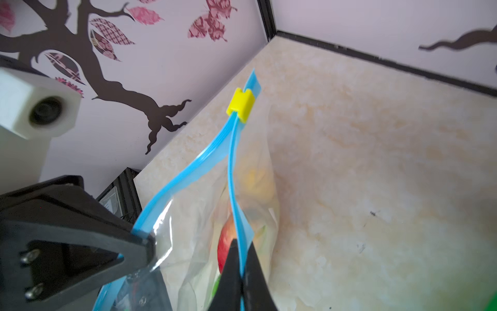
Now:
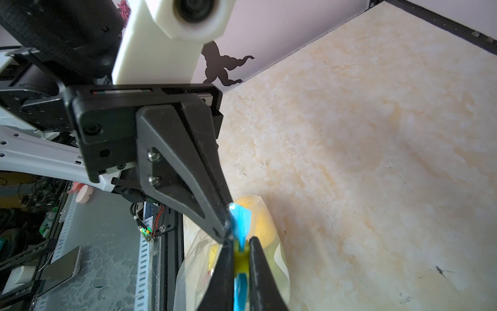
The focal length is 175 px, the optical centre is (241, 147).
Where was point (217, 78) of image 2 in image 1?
[162, 127]
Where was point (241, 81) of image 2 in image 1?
[186, 123]
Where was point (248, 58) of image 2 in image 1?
[186, 102]
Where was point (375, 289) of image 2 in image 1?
[341, 252]
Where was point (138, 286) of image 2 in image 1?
out of view
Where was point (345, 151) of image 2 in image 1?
[285, 152]
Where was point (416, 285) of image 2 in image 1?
[364, 233]
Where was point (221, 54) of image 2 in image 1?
[160, 105]
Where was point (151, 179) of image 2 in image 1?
moved
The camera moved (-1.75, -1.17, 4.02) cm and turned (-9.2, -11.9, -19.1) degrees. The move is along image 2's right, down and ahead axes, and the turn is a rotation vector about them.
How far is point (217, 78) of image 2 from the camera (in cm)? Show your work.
Same point in image 1: (162, 127)
Lens distortion: small, but non-square pixels can throw off triangulation
Depth by eye ≈ 61.7 cm
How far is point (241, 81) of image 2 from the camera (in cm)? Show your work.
Same point in image 1: (186, 123)
Lens distortion: small
Corrected for the turn = (186, 123) rotated by (9.2, 11.9, 19.1) degrees = (237, 84)
Parallax in x = 237 − 241 = -4 px, too small to triangulate
Depth by eye ≈ 64.5 cm
